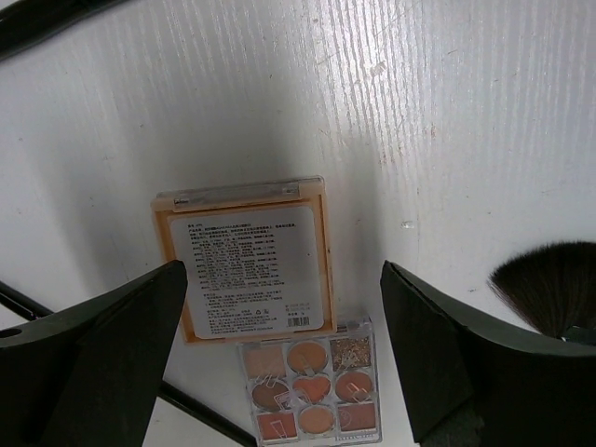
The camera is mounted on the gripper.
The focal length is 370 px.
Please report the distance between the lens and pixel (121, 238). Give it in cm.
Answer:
16.1 cm
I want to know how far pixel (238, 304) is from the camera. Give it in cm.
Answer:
16.2 cm
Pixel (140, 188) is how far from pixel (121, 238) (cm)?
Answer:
2.6 cm
